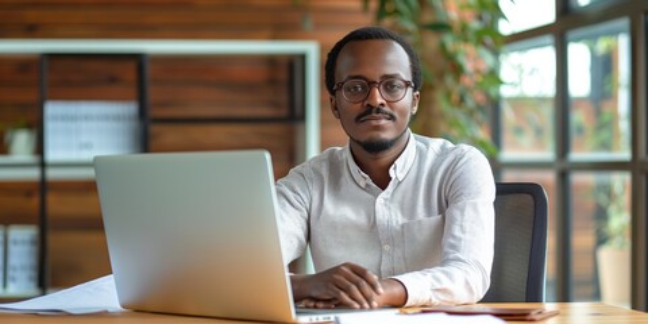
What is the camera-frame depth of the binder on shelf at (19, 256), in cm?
508.6
